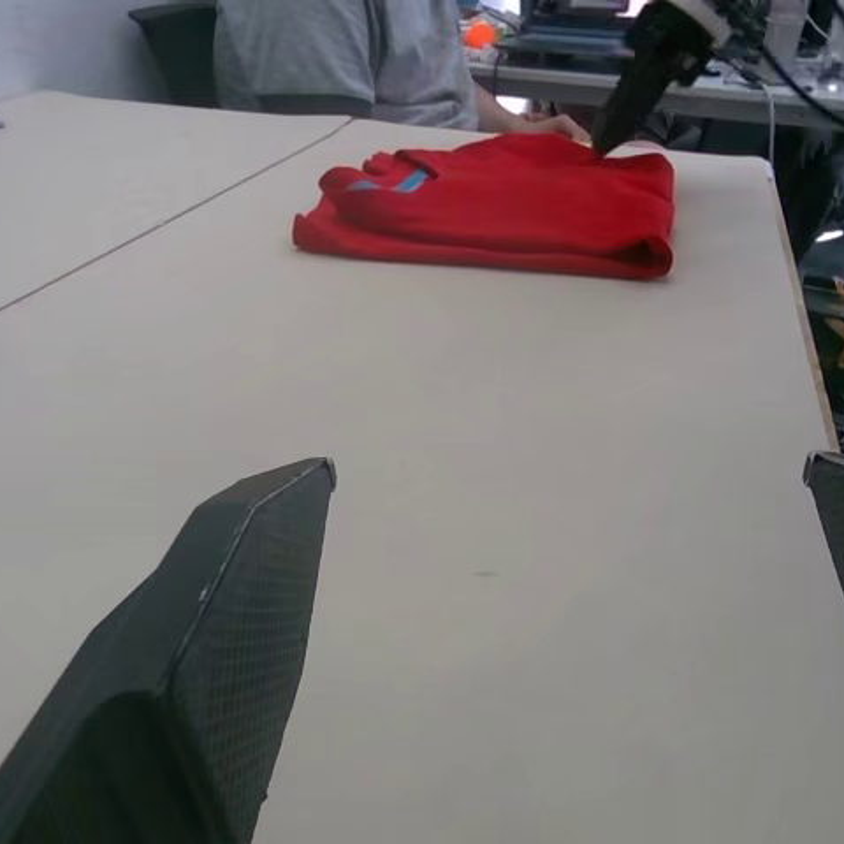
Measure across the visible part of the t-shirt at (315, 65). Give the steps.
Physical span ≈ 31.7 cm
Endpoints: (217, 65), (465, 65)
Span in the image = 465 - 217 = 248 px
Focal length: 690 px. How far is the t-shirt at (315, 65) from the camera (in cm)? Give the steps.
Depth = focal length · physical span / span in the image = 690 · 31.7 / 248 = 88.2 cm
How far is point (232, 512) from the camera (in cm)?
7.5
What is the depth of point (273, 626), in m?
0.07
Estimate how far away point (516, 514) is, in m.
0.22
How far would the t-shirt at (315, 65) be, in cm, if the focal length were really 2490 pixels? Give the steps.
Depth = focal length · physical span / span in the image = 2490 · 31.7 / 248 = 318.3 cm
